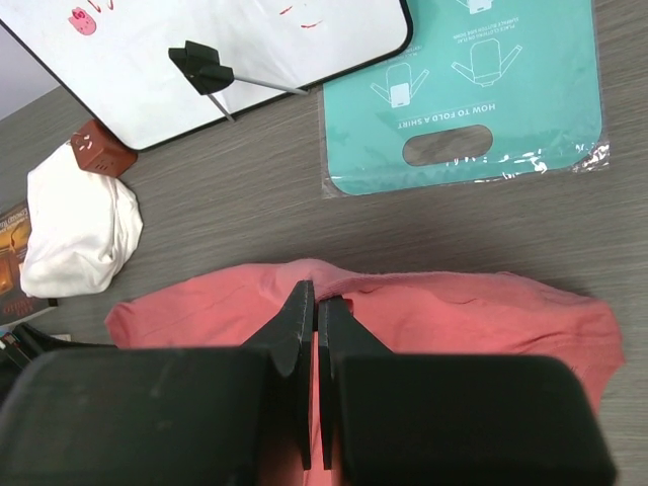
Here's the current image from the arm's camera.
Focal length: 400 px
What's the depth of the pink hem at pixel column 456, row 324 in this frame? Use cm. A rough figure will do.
Around 34 centimeters.
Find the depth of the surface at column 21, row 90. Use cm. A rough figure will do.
Around 67 centimeters.
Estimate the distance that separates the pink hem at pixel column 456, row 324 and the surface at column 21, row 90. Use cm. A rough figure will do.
Around 79 centimeters.
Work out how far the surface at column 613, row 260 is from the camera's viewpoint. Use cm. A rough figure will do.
Around 32 centimeters.
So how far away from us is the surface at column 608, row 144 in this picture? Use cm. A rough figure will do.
Around 32 centimeters.
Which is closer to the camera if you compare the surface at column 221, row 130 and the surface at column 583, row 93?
The surface at column 583, row 93.
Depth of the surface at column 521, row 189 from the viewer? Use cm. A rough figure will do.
Around 35 centimeters.
